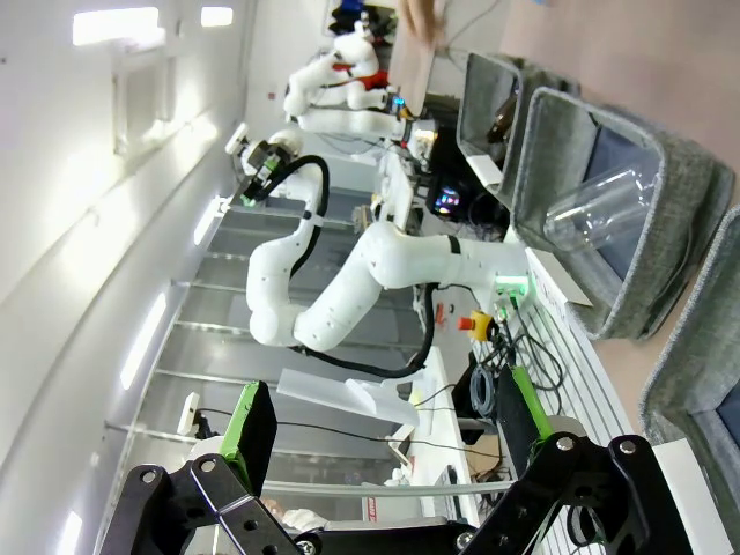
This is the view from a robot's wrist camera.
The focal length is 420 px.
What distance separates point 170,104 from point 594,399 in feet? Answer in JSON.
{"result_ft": 12.3}
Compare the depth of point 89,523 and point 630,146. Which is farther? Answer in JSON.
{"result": "point 89,523"}
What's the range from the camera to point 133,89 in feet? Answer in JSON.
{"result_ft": 8.0}
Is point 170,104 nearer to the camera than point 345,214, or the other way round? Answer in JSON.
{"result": "point 170,104"}
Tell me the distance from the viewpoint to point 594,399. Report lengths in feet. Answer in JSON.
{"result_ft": 1.9}
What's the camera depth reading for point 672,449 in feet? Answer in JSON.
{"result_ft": 0.9}
